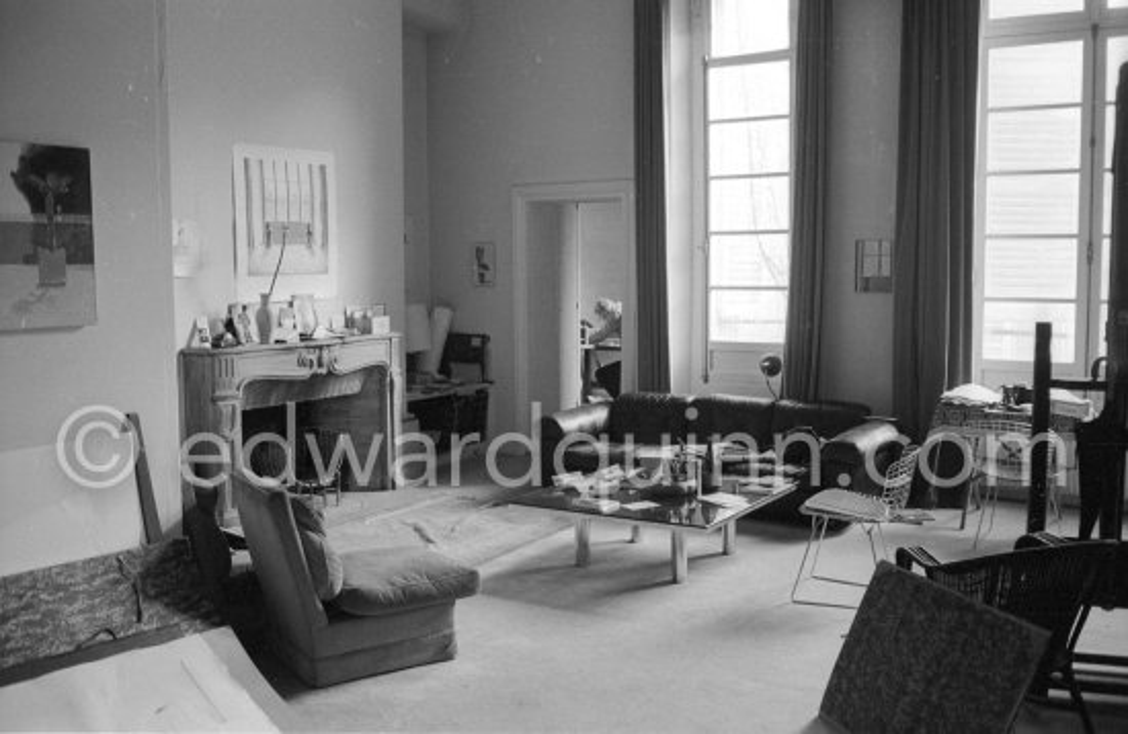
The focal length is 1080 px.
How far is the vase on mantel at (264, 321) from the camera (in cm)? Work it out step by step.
Edge pixels: (262, 293), (267, 344)
True span ≈ 33.5 cm
Apparent span = sqrt((267 - 262)^2 + (344 - 293)^2) = 51 px
Depth = focal length * true span / apparent span = 1080 * 33.5 / 51 = 709.4 cm
